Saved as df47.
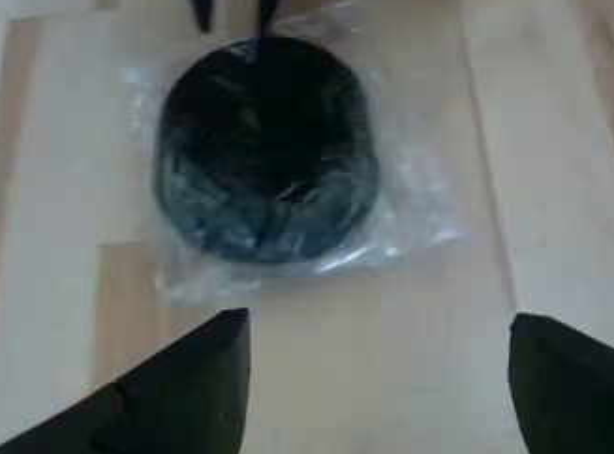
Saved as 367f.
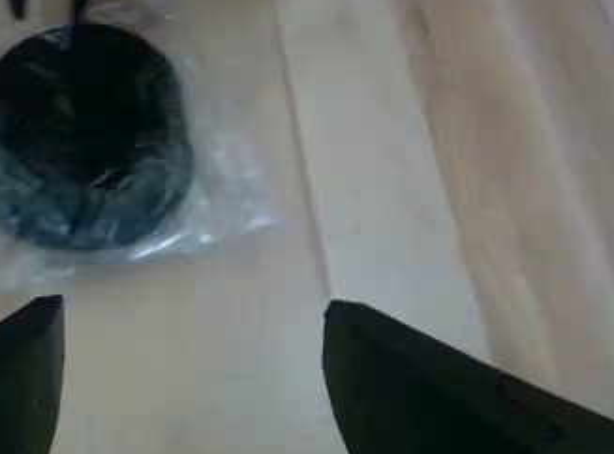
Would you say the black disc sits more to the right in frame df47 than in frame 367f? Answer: yes
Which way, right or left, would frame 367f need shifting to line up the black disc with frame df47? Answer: right
